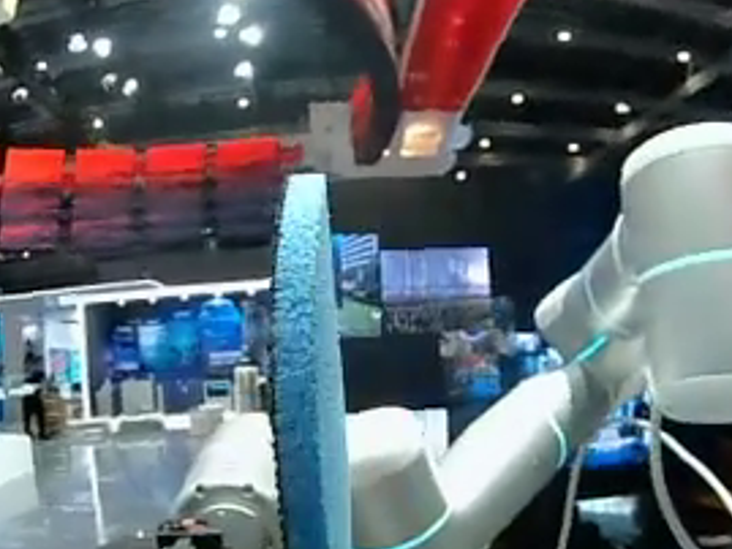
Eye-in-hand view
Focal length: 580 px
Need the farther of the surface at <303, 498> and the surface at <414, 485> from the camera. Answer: The surface at <414, 485>
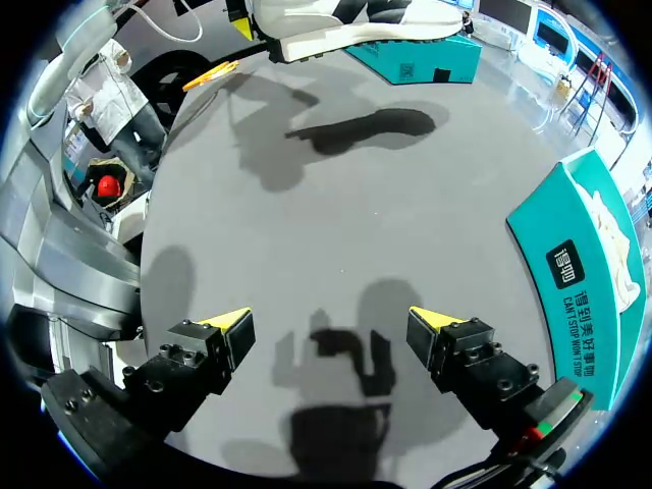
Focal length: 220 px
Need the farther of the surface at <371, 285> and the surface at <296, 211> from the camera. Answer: The surface at <296, 211>
